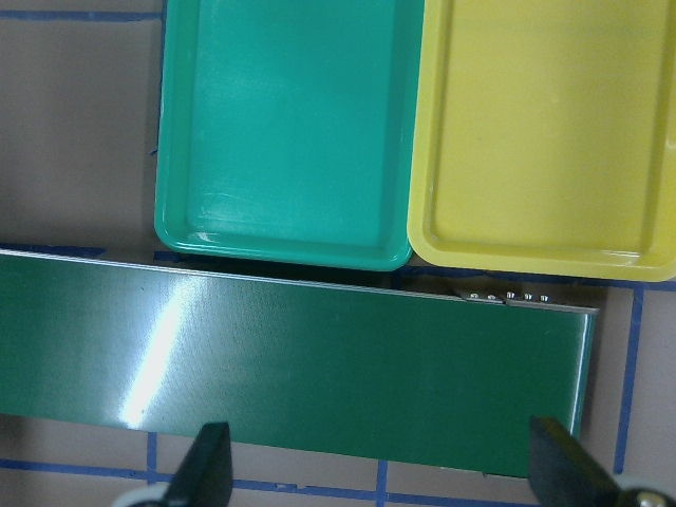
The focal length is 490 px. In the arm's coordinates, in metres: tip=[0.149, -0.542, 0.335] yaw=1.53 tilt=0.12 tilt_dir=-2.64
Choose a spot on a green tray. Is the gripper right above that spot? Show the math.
Green tray: at (287, 120)
Spot straight below the gripper: (374, 316)
Gap right in the image ≈ -0.081 m
Gap up in the image ≈ 0.187 m
Image right, in the arm's axes = (cos(yaw), sin(yaw)) = (cos(1.53), sin(1.53)) = (0.041, 0.999)
Image up, in the arm's axes = (-sin(yaw), cos(yaw)) = (-0.999, 0.041)
Move = gap right × image right + gap up × image up = -0.081 × (0.041, 0.999) + 0.187 × (-0.999, 0.041) = (-0.190, -0.073) m
New position = tip + move = (0.149, -0.542) + (-0.190, -0.073) = (-0.041, -0.615) m
Length of the move = √((-0.190)² + (-0.073)²) = 0.204 m
Lined up (within 0.02 m)? 0.204 ≥ 0.02, so no
